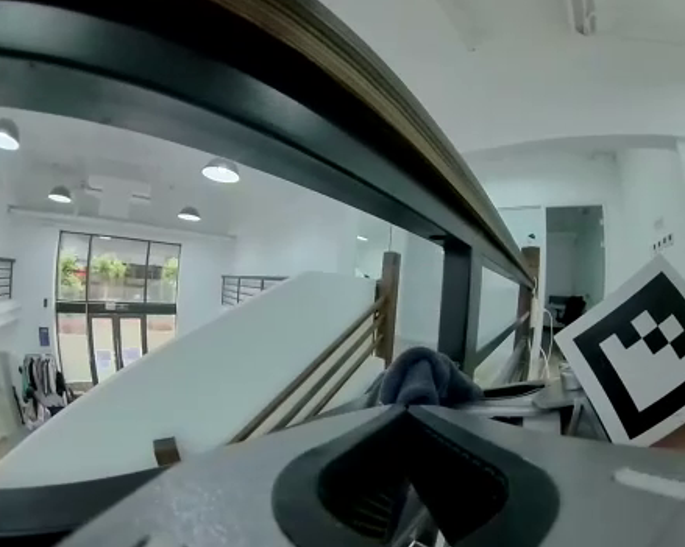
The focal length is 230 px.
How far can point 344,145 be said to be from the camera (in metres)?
0.143

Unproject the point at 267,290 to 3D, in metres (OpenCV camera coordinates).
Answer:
(-0.524, 0.115, 1.672)

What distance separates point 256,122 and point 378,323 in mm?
2285

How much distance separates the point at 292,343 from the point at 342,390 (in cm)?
69.5

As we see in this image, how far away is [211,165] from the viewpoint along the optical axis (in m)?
2.909

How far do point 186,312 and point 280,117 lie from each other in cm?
823.0

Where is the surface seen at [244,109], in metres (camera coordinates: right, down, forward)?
(-0.079, -0.122, 0.162)

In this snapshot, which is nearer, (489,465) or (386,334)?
(489,465)

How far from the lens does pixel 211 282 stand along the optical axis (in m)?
7.301

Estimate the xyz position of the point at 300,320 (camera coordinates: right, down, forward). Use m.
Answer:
(-0.326, 0.351, 1.811)

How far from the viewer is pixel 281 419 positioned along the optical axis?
161.8cm

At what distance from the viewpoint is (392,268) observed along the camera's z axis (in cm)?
238.2

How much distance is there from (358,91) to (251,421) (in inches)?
73.52

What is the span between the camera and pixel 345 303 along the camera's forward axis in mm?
2117

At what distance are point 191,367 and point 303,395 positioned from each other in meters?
0.851

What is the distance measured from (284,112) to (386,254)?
7.648ft

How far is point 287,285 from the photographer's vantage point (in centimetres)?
177.0

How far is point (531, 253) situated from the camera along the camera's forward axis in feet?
4.499

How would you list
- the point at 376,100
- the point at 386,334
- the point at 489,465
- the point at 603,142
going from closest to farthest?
the point at 489,465
the point at 376,100
the point at 603,142
the point at 386,334

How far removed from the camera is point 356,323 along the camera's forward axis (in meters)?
2.144

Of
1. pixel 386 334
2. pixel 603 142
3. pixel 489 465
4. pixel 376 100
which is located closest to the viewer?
pixel 489 465

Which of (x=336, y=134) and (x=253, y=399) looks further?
(x=253, y=399)
